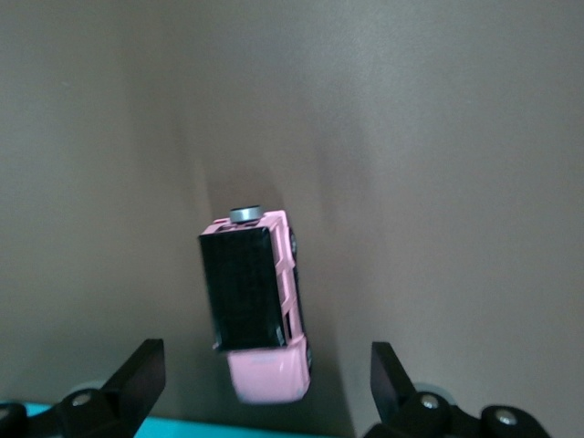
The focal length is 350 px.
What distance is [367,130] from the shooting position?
21.7 cm

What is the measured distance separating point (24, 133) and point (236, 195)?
16.0 cm

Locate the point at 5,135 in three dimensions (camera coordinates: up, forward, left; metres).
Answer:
(0.061, 0.249, 0.205)

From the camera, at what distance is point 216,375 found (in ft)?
0.819

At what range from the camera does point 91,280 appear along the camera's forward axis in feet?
0.833

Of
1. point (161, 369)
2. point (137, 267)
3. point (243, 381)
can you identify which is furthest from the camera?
point (137, 267)

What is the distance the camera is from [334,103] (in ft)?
0.713

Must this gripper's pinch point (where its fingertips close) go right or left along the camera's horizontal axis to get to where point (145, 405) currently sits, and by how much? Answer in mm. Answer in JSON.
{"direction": "left", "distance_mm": 45}

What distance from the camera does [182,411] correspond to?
25.7cm

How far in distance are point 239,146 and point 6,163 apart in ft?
0.569

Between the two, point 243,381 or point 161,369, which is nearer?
point 161,369

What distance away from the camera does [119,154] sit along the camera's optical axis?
0.786 feet

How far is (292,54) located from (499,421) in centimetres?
20.6

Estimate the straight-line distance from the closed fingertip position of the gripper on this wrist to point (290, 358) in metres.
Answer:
0.034

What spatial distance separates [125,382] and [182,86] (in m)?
0.181

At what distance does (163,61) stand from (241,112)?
0.061 meters

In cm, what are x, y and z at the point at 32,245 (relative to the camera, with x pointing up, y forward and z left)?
(-1.9, 25.7, 19.3)

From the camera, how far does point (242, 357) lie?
19.4cm

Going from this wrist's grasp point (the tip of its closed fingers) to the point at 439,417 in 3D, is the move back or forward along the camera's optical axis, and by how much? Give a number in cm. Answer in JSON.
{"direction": "back", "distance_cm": 6.7}

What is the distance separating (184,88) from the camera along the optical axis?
0.228 m

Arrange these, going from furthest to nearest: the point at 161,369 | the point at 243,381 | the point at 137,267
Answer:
1. the point at 137,267
2. the point at 243,381
3. the point at 161,369

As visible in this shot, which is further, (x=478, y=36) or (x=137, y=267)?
(x=137, y=267)

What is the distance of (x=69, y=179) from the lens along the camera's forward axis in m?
0.247

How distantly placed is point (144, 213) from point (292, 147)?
0.111m

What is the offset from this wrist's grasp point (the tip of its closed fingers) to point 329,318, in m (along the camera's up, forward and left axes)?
(-0.005, 0.070, -0.034)

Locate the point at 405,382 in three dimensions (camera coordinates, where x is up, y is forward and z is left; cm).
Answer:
(-5.3, 11.5, -3.7)
